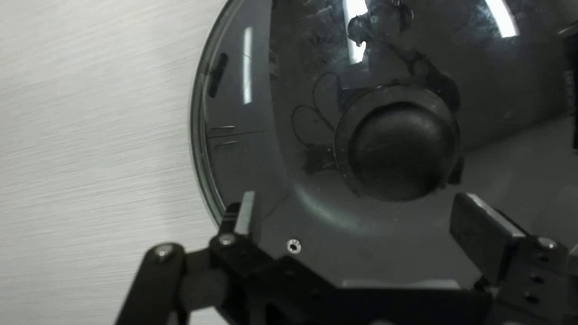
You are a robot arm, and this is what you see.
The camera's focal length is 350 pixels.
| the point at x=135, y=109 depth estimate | 36.1 cm. |
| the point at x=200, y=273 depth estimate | 10.9 cm. |
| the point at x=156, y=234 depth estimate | 39.3 cm. |
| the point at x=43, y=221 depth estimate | 43.0 cm. |
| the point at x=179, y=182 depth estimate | 37.0 cm. |
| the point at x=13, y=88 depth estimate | 39.3 cm. |
